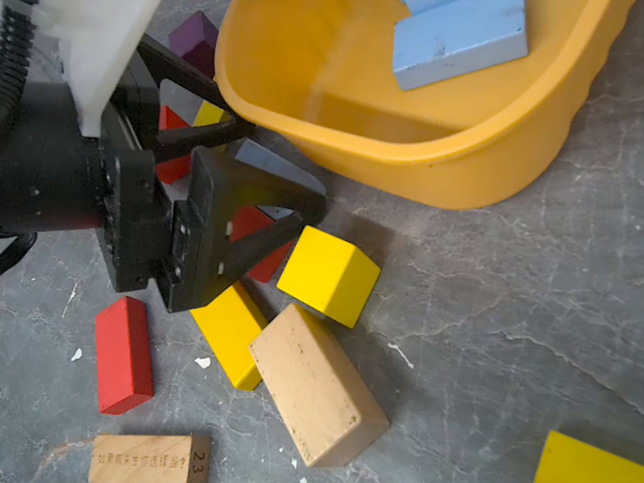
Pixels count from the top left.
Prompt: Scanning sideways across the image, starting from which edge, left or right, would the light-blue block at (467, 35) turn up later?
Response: left

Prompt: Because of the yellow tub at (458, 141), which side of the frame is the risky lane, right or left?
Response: right

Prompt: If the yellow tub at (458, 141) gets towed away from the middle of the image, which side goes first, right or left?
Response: right

